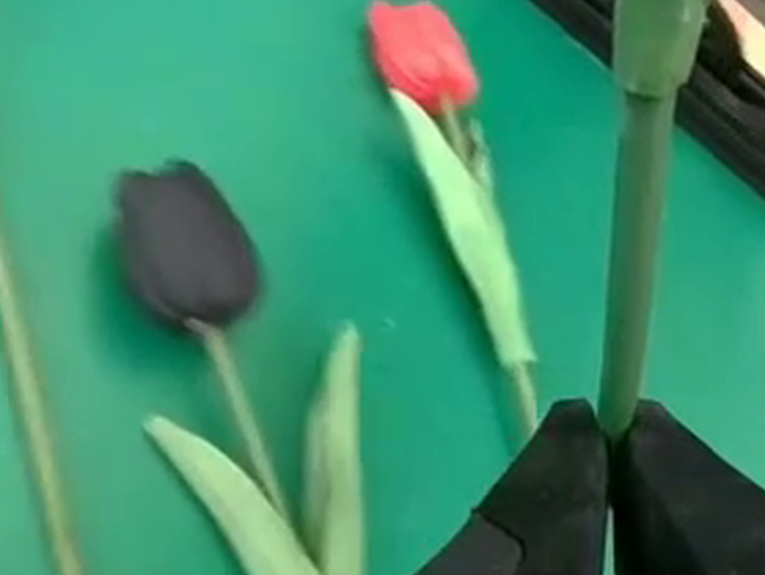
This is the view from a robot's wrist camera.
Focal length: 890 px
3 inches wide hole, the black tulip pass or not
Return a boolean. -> True
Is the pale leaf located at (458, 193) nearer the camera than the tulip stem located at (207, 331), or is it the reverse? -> The tulip stem.
